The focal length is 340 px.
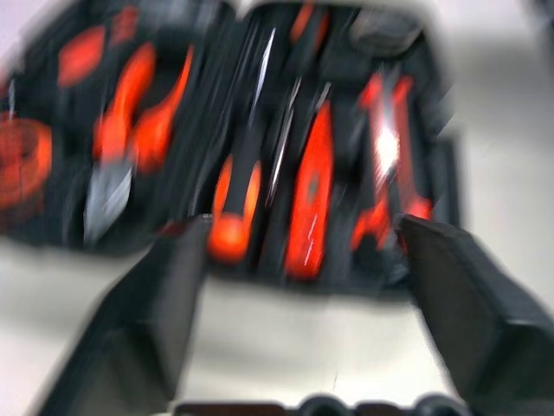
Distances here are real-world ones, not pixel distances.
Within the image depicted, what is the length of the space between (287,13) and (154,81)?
0.112 metres

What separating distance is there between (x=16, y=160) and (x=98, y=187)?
4.8 cm

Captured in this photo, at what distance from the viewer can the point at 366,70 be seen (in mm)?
225

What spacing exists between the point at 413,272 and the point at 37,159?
0.189 meters

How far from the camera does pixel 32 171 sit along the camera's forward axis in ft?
0.577

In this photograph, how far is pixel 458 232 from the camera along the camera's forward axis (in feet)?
0.254

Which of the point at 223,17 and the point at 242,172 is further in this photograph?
the point at 223,17

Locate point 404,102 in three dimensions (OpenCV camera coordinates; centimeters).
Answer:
(7.9, -6.7, 20.9)

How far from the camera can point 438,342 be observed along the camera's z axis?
0.077 m

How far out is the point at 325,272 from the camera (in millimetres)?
163

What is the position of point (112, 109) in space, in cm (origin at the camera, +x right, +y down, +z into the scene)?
(-9.2, -5.7, 19.2)

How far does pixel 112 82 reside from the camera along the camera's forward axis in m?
0.201

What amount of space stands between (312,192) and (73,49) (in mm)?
178

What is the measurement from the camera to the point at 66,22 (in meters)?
0.227

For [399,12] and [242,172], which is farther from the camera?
[399,12]

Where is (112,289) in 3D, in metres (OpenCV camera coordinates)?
(-0.032, 0.015, 0.066)

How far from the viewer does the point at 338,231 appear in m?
0.172

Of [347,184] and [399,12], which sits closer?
[347,184]

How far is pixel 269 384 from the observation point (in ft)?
0.527

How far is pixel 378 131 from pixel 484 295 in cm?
14.9

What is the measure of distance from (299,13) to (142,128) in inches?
5.81
